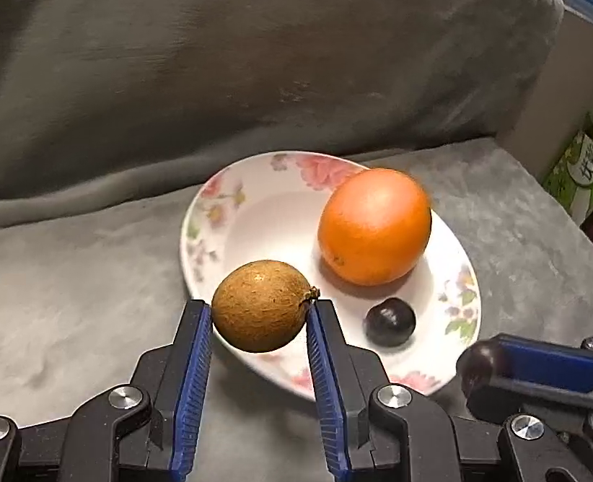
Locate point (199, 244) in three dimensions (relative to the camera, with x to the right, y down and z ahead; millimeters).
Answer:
(-50, 2, 226)

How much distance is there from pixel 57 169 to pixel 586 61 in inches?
26.14

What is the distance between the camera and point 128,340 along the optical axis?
8.04 inches

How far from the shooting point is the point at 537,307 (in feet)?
0.997

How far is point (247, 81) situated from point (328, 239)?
0.108 m

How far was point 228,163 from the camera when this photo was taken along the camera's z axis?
303 millimetres

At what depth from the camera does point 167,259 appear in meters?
0.243

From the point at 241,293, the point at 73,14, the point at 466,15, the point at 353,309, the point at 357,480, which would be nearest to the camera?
the point at 357,480

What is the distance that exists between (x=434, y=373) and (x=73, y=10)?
0.251 metres

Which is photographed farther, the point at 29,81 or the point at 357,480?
the point at 29,81

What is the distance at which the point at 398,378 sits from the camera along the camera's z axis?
0.689ft

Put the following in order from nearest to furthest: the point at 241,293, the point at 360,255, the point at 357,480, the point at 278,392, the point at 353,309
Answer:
1. the point at 357,480
2. the point at 241,293
3. the point at 278,392
4. the point at 360,255
5. the point at 353,309

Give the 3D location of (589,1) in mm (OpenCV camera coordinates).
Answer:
(1344, -1011, 1447)

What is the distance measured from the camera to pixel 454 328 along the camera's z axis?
0.239 meters

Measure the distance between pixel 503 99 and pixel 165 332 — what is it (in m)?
0.409

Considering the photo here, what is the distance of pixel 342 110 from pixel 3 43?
9.41 inches

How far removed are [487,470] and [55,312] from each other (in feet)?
0.670

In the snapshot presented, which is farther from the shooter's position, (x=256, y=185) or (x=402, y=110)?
(x=402, y=110)

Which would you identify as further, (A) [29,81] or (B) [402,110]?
(B) [402,110]

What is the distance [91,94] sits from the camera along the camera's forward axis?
20.2cm

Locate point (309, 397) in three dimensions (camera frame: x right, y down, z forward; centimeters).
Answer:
(0.7, 6.8, 18.4)

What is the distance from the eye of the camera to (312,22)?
0.802ft

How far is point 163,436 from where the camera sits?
0.073m
